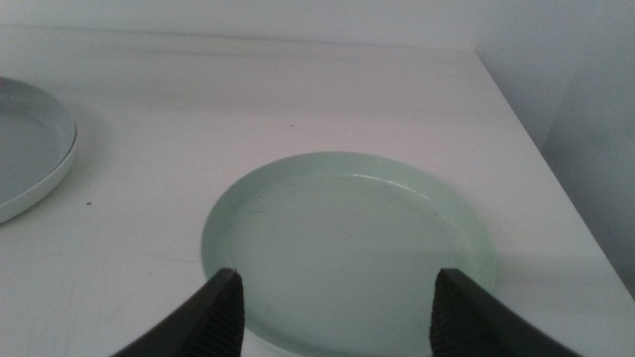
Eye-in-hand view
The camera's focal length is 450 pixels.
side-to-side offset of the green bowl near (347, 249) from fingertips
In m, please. right by 0.013
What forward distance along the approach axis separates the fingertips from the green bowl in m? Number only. 0.171
